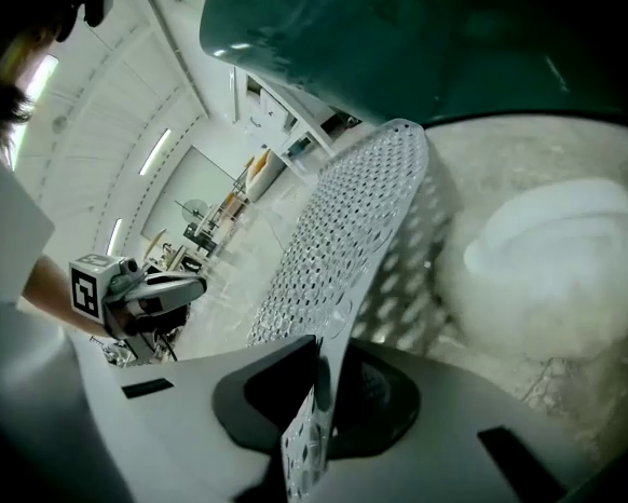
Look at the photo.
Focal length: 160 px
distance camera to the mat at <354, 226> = 244 millimeters
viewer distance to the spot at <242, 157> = 4427 millimeters
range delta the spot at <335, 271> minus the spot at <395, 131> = -94 millimeters
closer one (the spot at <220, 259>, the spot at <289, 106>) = the spot at <289, 106>
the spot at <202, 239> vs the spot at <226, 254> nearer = the spot at <226, 254>
